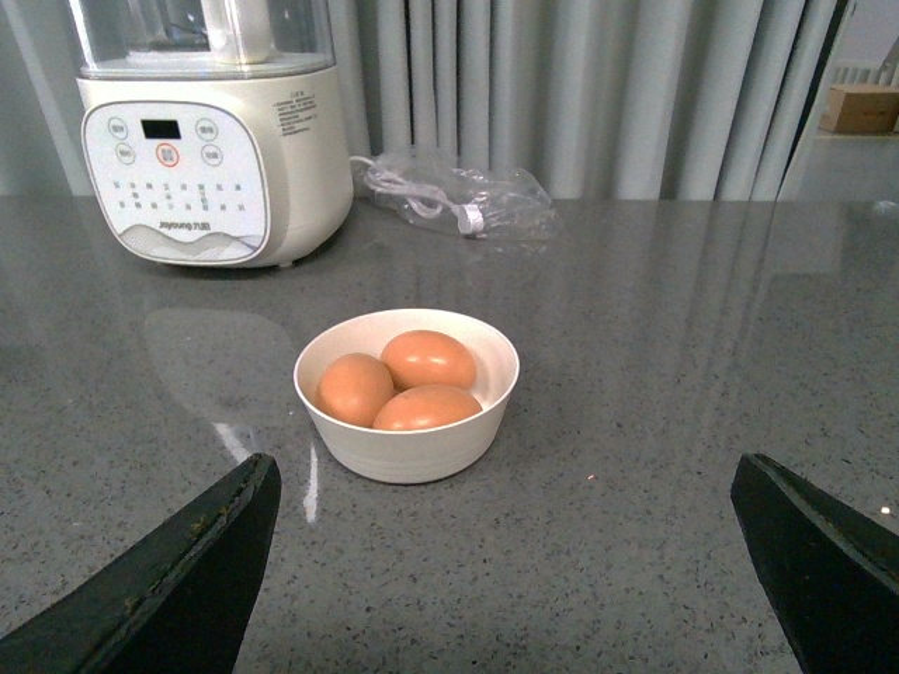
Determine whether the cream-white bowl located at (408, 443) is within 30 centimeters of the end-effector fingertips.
yes
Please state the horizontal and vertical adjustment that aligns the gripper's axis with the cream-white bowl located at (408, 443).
2.8 centimeters to the left, 9.7 centimeters down
